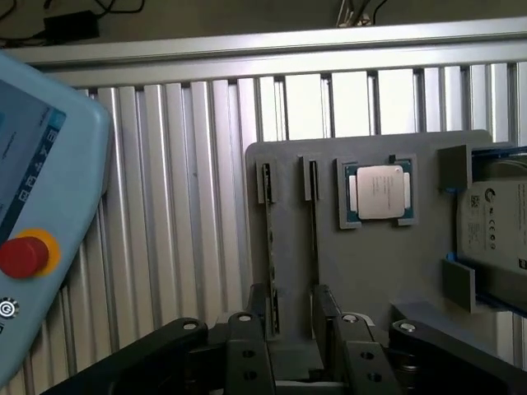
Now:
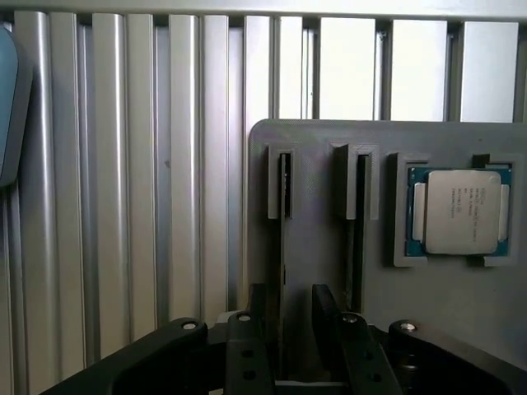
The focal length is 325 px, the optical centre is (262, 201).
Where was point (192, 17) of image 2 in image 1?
[205, 82]
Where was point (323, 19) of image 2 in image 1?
[286, 76]
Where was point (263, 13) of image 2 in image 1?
[249, 76]
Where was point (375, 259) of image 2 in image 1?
[330, 226]
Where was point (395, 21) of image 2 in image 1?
[333, 74]
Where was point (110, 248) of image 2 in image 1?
[163, 231]
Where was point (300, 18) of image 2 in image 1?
[272, 77]
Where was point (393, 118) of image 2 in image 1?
[335, 135]
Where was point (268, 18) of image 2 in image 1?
[252, 79]
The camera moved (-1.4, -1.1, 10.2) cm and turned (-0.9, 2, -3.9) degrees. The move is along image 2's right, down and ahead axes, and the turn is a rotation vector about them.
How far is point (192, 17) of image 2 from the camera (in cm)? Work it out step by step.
In image 1: (205, 82)
Lens distortion: small
With the camera's turn undone = (205, 82) rotated by (0.9, -2, 3.9) degrees = (201, 71)
Disparity in y = 71 − 17 = 54 px
Pixels from centre = 71 − 201 = -130 px
Depth = (focal length × move down − pixels from centre × move ahead) ÷ disparity = (325 × (-1.1) − (-130) × 10.2) ÷ 54 = (-357.5 − (-1326)) ÷ 54 = 968.5 ÷ 54 = 17.9 cm
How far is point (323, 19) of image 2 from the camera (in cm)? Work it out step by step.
In image 1: (286, 76)
Lens distortion: small
With the camera's turn undone = (286, 76) rotated by (0.9, -2, 3.9) degrees = (283, 72)
Disparity in y = 72 − 19 = 53 px
Pixels from centre = 72 − 201 = -129 px
Depth = (focal length × move down − pixels from centre × move ahead) ÷ disparity = (325 × (-1.1) − (-129) × 10.2) ÷ 53 = (-357.5 − (-1315.8)) ÷ 53 = 958.3 ÷ 53 = 18.1 cm
